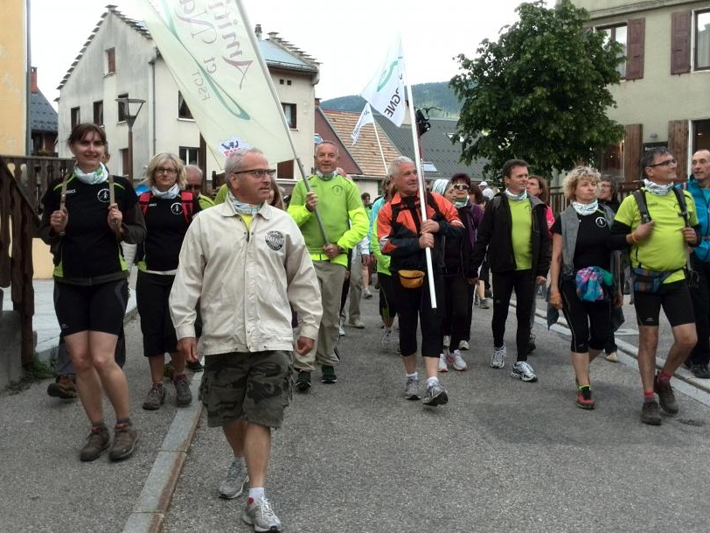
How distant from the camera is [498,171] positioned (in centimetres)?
2576

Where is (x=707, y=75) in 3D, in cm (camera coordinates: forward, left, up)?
(2809, -970, 523)

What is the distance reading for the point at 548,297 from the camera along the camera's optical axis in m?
8.09

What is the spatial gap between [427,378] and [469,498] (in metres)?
2.38

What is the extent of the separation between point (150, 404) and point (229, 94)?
2377 mm

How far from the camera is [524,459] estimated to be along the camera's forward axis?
6.15m

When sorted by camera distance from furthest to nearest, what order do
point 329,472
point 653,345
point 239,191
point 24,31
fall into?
point 24,31
point 653,345
point 329,472
point 239,191

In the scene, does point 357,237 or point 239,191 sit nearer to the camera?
point 239,191

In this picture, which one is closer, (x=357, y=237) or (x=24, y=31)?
(x=357, y=237)

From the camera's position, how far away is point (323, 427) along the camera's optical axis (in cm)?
694

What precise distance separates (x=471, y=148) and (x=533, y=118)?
184 cm

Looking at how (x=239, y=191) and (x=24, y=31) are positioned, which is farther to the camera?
(x=24, y=31)

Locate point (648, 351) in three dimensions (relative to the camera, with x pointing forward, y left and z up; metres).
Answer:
(7.27, -2.10, -0.61)

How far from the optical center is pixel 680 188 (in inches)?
294

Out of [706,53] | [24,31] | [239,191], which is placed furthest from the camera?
[706,53]

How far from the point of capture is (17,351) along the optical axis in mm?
7737

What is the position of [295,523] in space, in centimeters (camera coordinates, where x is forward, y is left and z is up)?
(490, 29, -126)

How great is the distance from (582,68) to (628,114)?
6.00 m

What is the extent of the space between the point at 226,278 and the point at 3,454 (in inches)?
85.2

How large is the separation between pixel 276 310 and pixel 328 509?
3.55 feet

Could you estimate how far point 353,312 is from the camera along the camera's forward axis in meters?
12.8

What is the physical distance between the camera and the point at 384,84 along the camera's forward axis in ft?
30.8

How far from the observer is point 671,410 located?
291 inches
